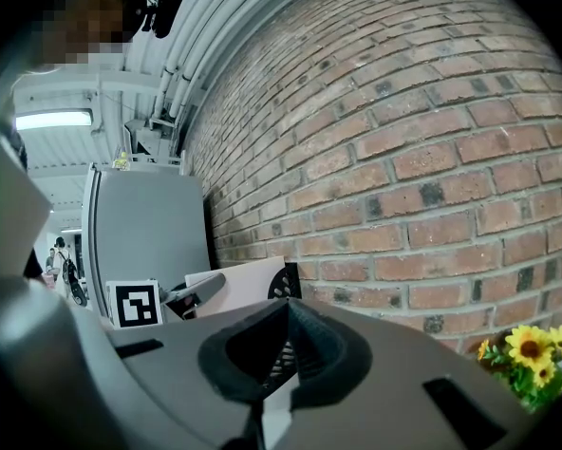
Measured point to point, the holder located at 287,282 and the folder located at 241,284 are 11.3 centimetres apart.
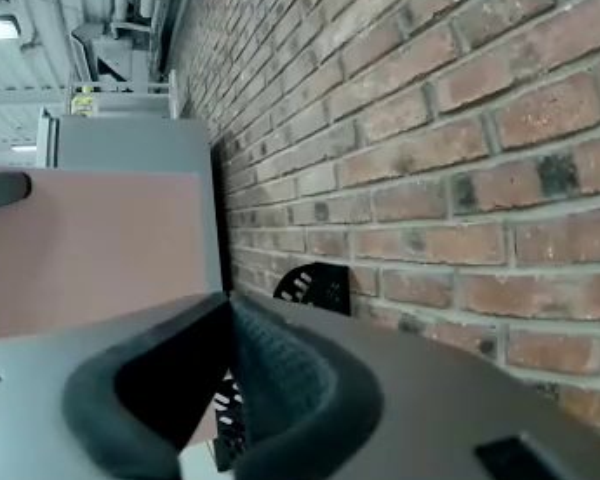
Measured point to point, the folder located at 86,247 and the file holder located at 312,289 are 33.0 centimetres apart.
